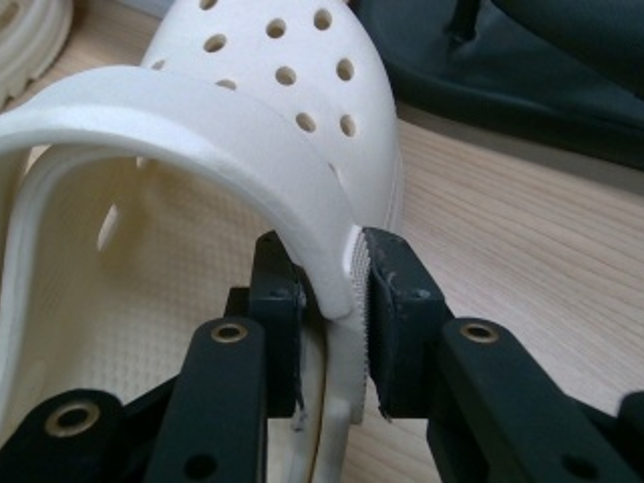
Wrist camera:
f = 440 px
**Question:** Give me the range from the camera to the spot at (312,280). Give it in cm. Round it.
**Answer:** about 8cm

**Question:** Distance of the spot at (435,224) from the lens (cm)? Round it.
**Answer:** about 19cm

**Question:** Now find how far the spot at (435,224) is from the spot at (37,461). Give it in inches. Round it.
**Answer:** about 7in

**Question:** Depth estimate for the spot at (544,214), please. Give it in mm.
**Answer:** about 189mm

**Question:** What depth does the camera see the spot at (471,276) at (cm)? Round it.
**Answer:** about 18cm

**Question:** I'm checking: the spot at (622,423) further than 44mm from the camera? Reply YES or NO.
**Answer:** YES

